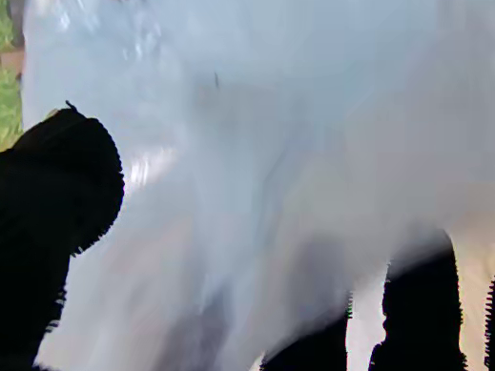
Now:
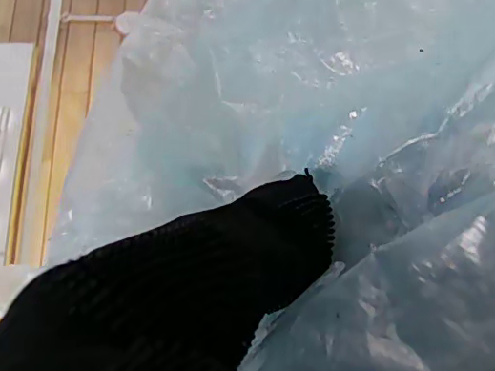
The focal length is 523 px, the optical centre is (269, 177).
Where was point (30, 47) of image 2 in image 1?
out of view
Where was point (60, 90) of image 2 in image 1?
out of view
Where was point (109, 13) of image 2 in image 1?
out of view
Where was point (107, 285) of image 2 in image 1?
on the gripper
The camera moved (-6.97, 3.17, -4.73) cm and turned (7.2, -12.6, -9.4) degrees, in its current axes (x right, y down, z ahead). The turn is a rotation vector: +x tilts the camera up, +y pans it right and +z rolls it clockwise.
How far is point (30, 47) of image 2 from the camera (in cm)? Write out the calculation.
Same point in image 1: out of view, so can't triangulate
Depth ≈ 52.7 cm
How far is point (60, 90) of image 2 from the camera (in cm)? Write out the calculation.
Same point in image 1: out of view, so can't triangulate
Depth ≈ 51.2 cm
